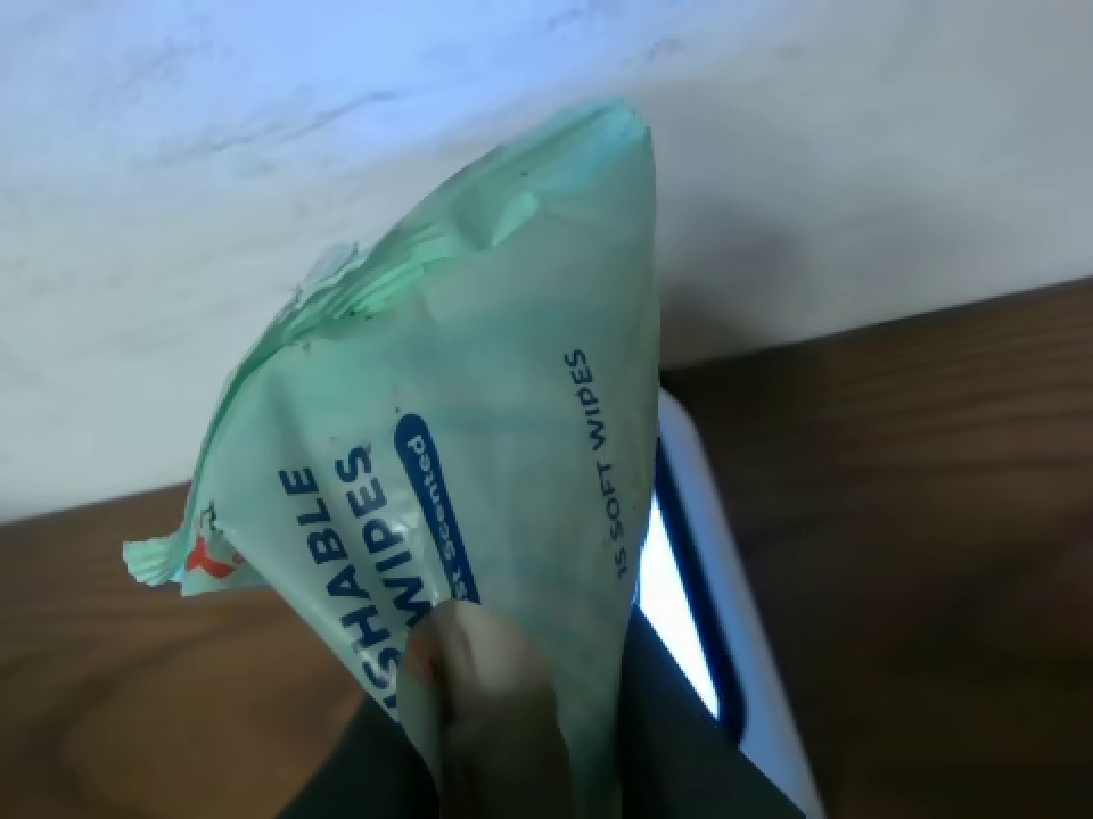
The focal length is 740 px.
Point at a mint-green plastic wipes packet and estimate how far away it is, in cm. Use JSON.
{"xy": [431, 444], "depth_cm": 7.2}
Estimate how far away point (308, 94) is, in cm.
17.5
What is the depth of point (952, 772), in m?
0.189
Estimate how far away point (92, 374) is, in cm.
26.0
